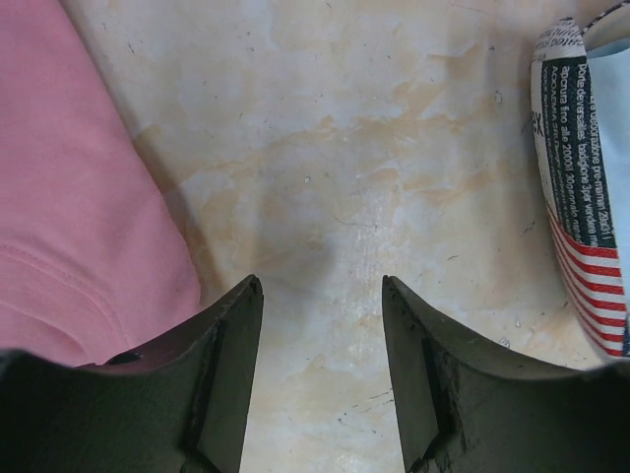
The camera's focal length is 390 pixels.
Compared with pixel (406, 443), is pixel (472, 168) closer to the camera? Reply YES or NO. NO
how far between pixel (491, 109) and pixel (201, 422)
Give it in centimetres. Close to 18.0 centimetres.
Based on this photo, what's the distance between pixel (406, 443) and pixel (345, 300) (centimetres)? My estimate is 8.0 centimetres.
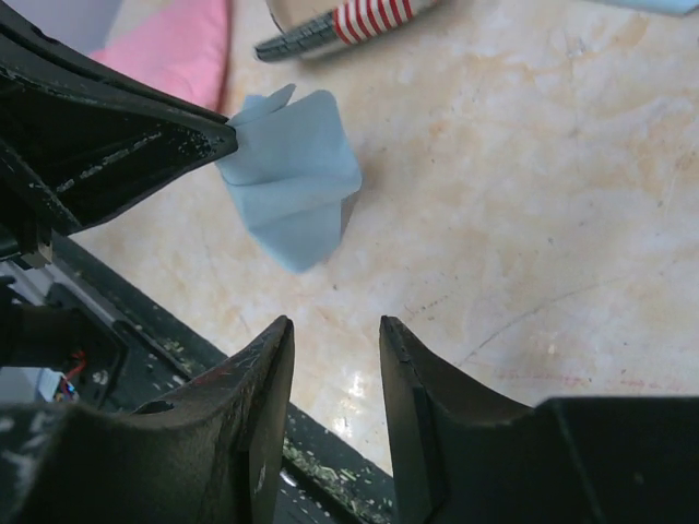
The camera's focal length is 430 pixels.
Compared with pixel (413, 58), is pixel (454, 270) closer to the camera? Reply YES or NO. YES
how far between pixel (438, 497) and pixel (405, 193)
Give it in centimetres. Close to 23.3 centimetres.
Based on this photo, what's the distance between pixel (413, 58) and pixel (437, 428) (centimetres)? My estimate is 29.6 centimetres.
